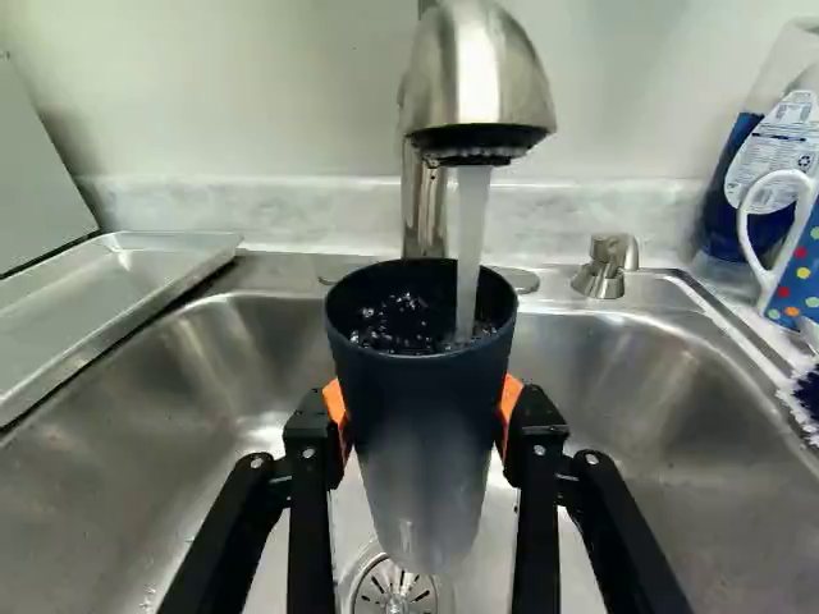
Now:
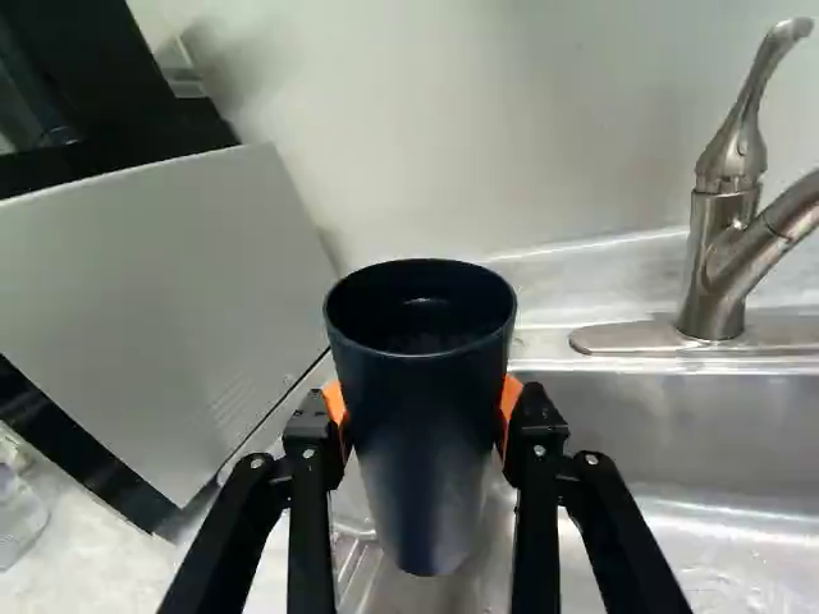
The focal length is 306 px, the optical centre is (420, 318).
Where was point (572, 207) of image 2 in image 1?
[341, 139]
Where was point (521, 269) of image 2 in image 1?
[293, 198]
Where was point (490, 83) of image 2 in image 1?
out of view
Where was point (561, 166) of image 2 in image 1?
[325, 89]
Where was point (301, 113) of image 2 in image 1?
out of view
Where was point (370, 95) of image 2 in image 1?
out of view
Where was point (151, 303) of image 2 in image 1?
out of view
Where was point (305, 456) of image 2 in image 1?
on the gripper
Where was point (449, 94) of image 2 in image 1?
out of view
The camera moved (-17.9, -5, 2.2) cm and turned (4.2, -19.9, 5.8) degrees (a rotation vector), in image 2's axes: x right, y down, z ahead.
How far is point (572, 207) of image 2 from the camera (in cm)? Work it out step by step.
In image 1: (341, 139)
Lens distortion: small
With the camera's turn undone = (341, 139) rotated by (-4.2, 19.9, -5.8) degrees = (435, 177)
Disparity in x = 435 − 572 = -137 px
Pixels from centre = 435 − 420 = 15 px
Depth = (focal length × move right − pixels from centre × move ahead) ÷ disparity = (306 × (-17.9) − 15 × 2.2) ÷ (-137) = (-5477.4 − 33) ÷ (-137) = -5510.4 ÷ (-137) = 40.2 cm
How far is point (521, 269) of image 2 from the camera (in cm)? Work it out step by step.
In image 1: (293, 198)
Lens distortion: small
With the camera's turn undone = (293, 198) rotated by (-4.2, 19.9, -5.8) degrees = (398, 239)
Disparity in x = 398 − 521 = -123 px
Pixels from centre = 398 − 420 = -22 px
Depth = (focal length × move right − pixels from centre × move ahead) ÷ disparity = (306 × (-17.9) − (-22) × 2.2) ÷ (-123) = (-5477.4 − (-48.4)) ÷ (-123) = -5429 ÷ (-123) = 44.1 cm
